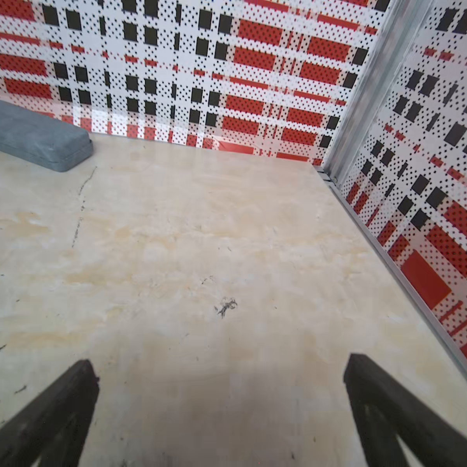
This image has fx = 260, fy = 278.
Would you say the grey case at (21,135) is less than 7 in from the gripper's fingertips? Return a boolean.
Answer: false
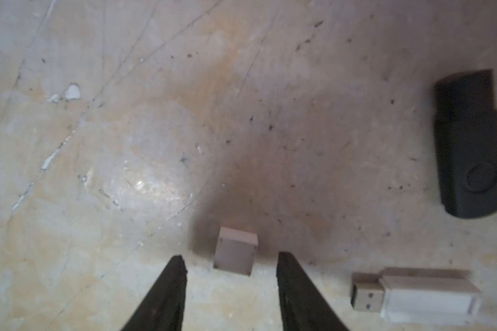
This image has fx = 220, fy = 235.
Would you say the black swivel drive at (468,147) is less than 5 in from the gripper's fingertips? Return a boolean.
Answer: true
